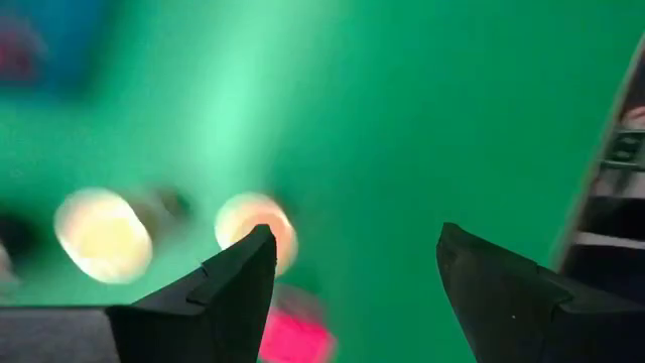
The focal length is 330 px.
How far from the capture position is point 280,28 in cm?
35.6

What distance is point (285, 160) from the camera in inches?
14.78

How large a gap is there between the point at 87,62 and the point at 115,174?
11.9cm

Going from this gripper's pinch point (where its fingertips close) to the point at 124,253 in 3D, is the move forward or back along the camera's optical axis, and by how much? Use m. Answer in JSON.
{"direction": "forward", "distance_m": 0.145}

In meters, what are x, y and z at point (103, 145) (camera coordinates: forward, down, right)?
(0.346, -0.042, -0.238)

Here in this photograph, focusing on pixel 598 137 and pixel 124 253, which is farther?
pixel 598 137

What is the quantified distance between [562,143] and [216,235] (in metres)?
0.452

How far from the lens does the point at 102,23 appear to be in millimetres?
331

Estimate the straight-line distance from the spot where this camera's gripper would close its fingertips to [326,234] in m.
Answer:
0.287

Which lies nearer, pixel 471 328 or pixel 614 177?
pixel 471 328

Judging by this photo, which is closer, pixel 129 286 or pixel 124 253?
pixel 124 253

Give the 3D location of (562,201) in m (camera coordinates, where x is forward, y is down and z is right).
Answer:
(0.434, 0.022, 0.319)

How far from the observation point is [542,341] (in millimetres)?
60

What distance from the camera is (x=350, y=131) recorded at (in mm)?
382

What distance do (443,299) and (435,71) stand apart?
11.47 inches

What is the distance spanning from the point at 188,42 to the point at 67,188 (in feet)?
0.666

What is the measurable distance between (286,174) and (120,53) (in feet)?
0.703

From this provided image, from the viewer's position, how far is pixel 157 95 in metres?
0.347

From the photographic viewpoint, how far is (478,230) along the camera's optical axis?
1.386ft

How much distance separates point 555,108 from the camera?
1.359ft

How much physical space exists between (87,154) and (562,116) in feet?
1.864

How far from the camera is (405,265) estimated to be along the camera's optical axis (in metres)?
0.414

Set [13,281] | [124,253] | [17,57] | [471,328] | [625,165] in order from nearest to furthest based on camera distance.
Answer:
[471,328], [124,253], [17,57], [13,281], [625,165]

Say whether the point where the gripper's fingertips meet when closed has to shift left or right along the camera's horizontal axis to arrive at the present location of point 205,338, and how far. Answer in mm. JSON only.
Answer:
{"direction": "left", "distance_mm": 31}

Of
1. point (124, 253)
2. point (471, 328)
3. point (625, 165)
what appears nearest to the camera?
point (471, 328)

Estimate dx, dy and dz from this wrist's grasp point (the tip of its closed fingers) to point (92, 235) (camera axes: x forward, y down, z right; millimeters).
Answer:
(140, 20, -190)

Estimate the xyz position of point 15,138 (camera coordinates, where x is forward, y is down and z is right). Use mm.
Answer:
(333, -47, -320)
